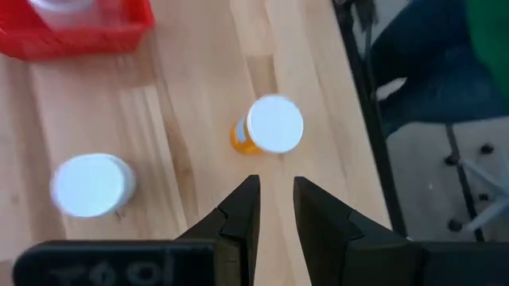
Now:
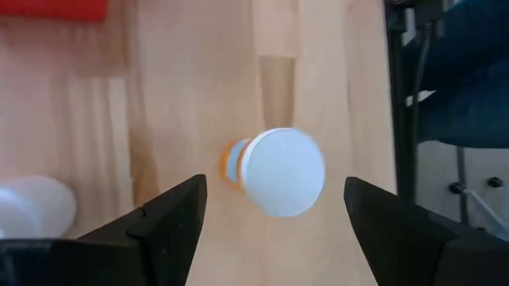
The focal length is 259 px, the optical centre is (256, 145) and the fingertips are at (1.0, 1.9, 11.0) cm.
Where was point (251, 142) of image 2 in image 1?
[249, 111]
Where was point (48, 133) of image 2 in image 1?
[111, 130]
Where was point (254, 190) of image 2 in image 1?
[258, 138]
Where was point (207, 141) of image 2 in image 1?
[219, 122]
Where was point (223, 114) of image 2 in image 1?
[226, 102]
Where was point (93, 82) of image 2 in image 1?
[135, 92]
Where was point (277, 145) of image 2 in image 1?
[267, 108]
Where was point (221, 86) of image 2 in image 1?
[222, 82]
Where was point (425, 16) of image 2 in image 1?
[362, 11]
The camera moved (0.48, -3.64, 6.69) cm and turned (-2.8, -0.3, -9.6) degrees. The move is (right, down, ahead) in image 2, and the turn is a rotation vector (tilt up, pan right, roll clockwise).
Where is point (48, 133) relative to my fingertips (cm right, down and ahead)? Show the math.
Same point in image 1: (111, 130)
Lens distortion: small
Without the rotation = (111, 130) rotated by (2.8, 0.3, 9.6) degrees = (117, 93)
Disparity in x = 117 - 48 = 69 px
Pixels from centre = 117 - 256 = -139 px
Depth = (focal length * move right - pixels from centre * move ahead) / disparity = (259 * 0.48 - (-139) * 6.69) / 69 = (124.32 - (-929.91)) / 69 = 1054.23 / 69 = 15.3 cm
Right of the camera ≈ -12.5 cm
Down from the camera ≈ -0.7 cm
Offset = (right, down, depth) - fingertips = (-12.5, -0.7, 15.3) - (1.0, 1.9, 11.0) = (-13.5, -2.6, 4.3) cm
Between the fingers? no
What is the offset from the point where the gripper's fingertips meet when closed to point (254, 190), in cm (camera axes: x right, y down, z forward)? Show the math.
Same point in image 1: (258, 138)
Lens distortion: small
Without the rotation = (258, 138) rotated by (2.8, 0.3, 9.6) degrees = (262, 126)
Disparity in y = 126 - 190 = -64 px
Pixels from centre = 126 - 145 = -19 px
Depth = (focal length * move down - pixels from centre * move ahead) / disparity = (259 * (-3.64) - (-19) * 6.69) / (-64) = (-942.76 - (-127.11)) / (-64) = -815.65 / (-64) = 12.7 cm
Right of the camera = (x - centre x) * depth / focal length = (254 - 256) * 12.7 / 259 = -0.1 cm
Down from the camera = (y - centre y) * depth / focal length = (190 - 145) * 12.7 / 259 = 2.2 cm
Offset = (right, down, depth) - fingertips = (-0.1, 2.2, 12.7) - (1.0, 1.9, 11.0) = (-1.1, 0.3, 1.7) cm
Between the fingers? no
